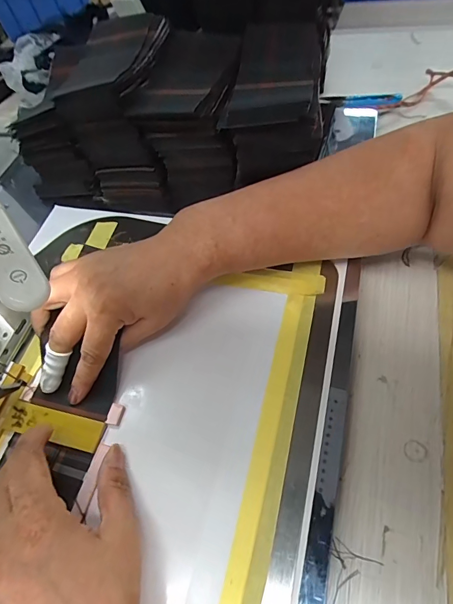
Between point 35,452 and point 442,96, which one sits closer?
point 35,452

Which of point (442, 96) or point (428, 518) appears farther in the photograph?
point (442, 96)

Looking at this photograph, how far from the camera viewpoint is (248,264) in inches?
11.92

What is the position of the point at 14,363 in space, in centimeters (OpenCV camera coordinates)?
(-17.8, 5.1, 31.9)

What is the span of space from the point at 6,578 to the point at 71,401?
0.406 feet

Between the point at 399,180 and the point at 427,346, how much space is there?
13.3 centimetres

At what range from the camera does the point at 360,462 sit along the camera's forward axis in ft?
0.896

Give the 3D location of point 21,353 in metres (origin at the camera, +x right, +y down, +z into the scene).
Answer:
(-0.177, 0.045, 0.328)

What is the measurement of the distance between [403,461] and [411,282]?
0.160 metres

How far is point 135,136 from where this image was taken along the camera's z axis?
0.372 metres

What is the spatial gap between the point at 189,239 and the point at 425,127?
0.643 feet

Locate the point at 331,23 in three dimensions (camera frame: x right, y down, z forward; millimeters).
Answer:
(137, -362, 499)

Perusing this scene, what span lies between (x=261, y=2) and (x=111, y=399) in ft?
1.618

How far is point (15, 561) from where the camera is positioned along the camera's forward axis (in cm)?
19.2

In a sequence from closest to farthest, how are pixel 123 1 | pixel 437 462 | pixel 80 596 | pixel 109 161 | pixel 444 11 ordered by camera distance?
pixel 80 596 → pixel 437 462 → pixel 109 161 → pixel 123 1 → pixel 444 11

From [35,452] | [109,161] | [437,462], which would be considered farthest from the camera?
[109,161]

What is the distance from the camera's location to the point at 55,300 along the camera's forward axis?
29.7 cm

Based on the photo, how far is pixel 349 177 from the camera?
0.289 m

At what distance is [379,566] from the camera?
9.41 inches

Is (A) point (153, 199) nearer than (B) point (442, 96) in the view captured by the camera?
Yes

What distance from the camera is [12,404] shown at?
0.305 metres

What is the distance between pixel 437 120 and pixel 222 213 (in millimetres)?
177

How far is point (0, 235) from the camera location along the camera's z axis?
243 mm
